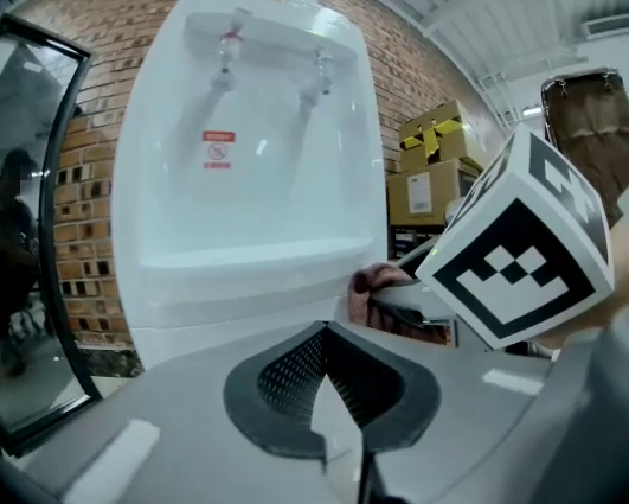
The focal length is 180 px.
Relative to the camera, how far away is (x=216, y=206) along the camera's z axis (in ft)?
0.526

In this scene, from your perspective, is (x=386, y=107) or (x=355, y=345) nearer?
(x=355, y=345)

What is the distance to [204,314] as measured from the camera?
0.451 feet

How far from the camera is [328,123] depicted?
19.9 cm

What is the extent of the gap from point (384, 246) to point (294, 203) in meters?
0.127

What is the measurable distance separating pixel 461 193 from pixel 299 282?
2.072 ft

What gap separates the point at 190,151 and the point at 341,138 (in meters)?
0.181

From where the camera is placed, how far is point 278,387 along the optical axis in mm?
70

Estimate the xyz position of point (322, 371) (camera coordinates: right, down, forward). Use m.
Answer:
(0.005, 0.076, 0.103)

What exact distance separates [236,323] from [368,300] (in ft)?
0.433

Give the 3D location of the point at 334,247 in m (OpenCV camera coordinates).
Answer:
(0.022, -0.005, 0.193)

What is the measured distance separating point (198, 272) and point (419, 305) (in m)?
0.165

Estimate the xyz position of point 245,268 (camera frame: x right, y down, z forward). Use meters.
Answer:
(-0.057, 0.014, 0.145)

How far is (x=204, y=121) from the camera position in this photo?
0.141 metres

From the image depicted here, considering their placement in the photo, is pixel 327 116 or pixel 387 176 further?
pixel 387 176

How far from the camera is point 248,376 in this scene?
57 millimetres

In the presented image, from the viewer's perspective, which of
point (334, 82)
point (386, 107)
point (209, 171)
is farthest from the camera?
point (386, 107)

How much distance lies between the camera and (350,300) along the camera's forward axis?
0.186m

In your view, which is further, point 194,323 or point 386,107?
point 386,107

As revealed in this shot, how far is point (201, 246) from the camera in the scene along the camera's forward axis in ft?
0.520

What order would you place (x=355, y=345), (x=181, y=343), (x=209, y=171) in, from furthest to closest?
1. (x=209, y=171)
2. (x=181, y=343)
3. (x=355, y=345)

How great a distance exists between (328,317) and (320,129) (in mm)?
227

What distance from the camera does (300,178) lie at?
193 mm
